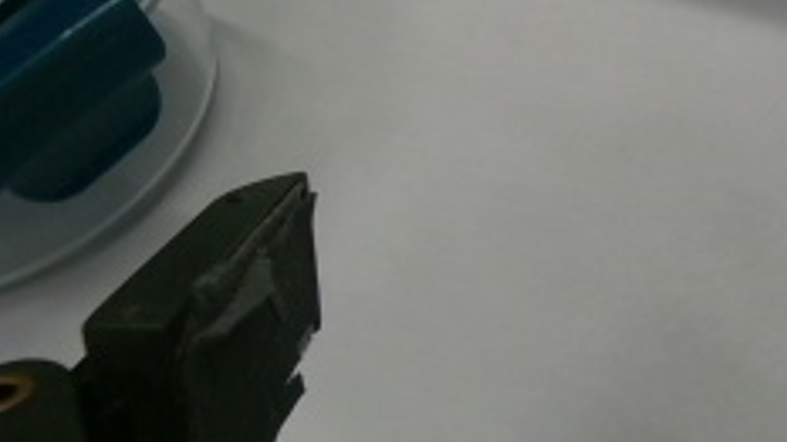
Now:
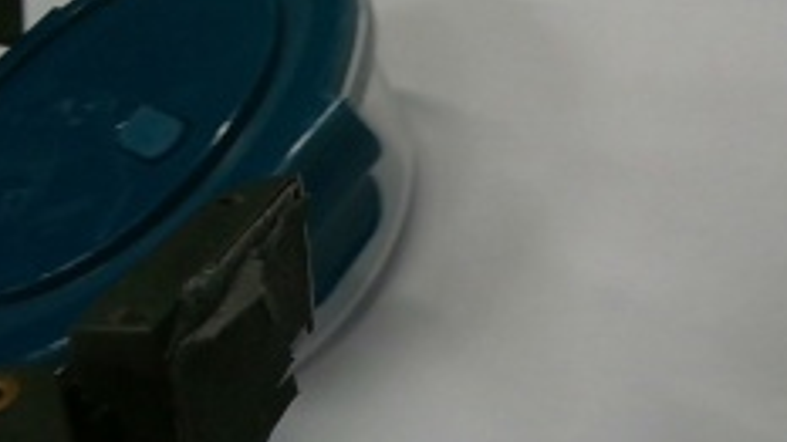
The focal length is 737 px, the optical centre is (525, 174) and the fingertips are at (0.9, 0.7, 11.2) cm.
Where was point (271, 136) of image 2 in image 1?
[48, 18]
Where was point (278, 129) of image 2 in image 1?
[56, 13]
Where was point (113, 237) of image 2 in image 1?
out of view
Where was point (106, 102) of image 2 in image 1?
out of view
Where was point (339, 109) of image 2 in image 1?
[124, 2]
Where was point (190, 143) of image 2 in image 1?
out of view
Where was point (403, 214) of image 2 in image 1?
[195, 129]
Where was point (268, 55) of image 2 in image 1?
out of view
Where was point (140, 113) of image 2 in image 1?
out of view
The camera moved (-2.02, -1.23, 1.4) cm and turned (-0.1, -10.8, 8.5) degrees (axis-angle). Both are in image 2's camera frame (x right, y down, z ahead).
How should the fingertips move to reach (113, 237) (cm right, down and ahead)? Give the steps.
Same point in image 1: out of view, so can't triangulate
Depth by eye: about 15.7 cm
Right of the camera = (x - centre x) * depth / focal length = (113 - 525) * 15.7 / 737 = -8.8 cm
Down from the camera = (y - centre y) * depth / focal length = (237 - 174) * 15.7 / 737 = 1.3 cm
From the fingertips = (right, down, depth) - fingertips = (-8.8, 1.3, 15.7) - (0.9, 0.7, 11.2) = (-9.7, 0.6, 4.5) cm
Would the fingertips close on that exact spot? no
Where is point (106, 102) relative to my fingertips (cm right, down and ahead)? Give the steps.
Same point in image 1: out of view, so can't triangulate
Depth by eye: about 18.9 cm
Right of the camera = (x - centre x) * depth / focal length = (106 - 525) * 18.9 / 737 = -10.7 cm
Down from the camera = (y - centre y) * depth / focal length = (102 - 174) * 18.9 / 737 = -1.8 cm
From the fingertips = (right, down, depth) - fingertips = (-10.7, -1.8, 18.9) - (0.9, 0.7, 11.2) = (-11.6, -2.5, 7.7) cm
Would the fingertips close on that exact spot? no
